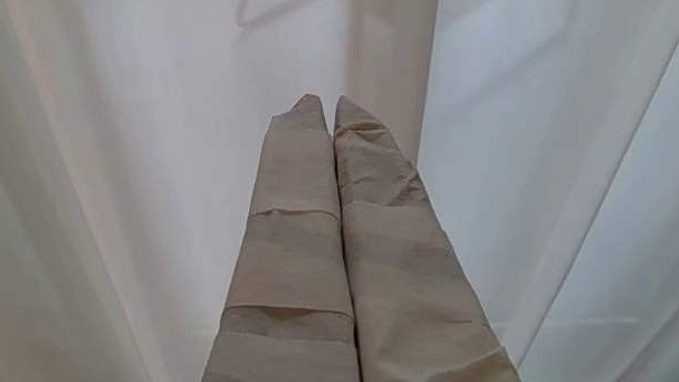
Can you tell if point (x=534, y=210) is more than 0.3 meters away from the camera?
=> yes
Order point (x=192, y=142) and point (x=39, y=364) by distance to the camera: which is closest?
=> point (x=192, y=142)
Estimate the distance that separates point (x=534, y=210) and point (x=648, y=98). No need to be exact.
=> 0.15 meters
